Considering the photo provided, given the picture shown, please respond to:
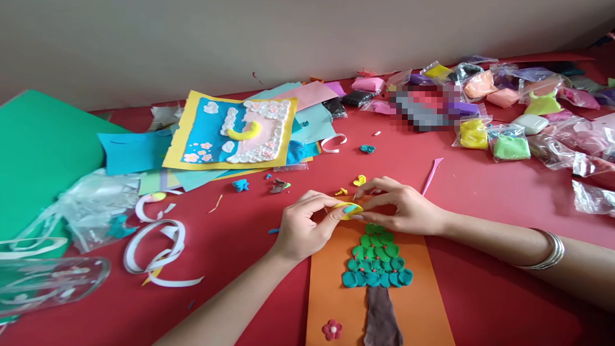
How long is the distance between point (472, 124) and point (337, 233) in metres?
0.320

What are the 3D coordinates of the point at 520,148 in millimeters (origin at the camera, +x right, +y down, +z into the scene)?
(316, -50, 200)

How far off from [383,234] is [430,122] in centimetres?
27.4

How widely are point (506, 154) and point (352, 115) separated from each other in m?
0.292

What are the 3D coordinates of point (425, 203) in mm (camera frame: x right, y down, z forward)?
(133, 46, 183)

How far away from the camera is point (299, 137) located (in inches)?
14.79

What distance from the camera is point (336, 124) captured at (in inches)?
14.74

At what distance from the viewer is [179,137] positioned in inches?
16.09

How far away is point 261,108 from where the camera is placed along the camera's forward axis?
0.419 metres

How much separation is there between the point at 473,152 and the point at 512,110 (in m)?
0.155

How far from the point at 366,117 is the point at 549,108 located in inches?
12.28

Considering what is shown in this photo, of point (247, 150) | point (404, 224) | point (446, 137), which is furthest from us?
point (247, 150)

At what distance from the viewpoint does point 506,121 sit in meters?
0.249

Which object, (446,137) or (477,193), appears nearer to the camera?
(477,193)

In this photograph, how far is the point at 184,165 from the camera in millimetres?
412

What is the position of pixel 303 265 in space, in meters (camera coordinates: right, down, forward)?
(-0.003, 0.157, 0.246)

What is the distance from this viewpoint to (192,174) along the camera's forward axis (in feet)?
1.363

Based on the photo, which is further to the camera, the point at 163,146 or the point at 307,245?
the point at 163,146

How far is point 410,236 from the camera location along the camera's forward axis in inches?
8.31

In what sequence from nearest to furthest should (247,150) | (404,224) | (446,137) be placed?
(404,224) → (446,137) → (247,150)

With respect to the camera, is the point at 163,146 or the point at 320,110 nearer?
the point at 320,110

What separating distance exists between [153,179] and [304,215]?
1.141ft

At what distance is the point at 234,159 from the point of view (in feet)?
1.273
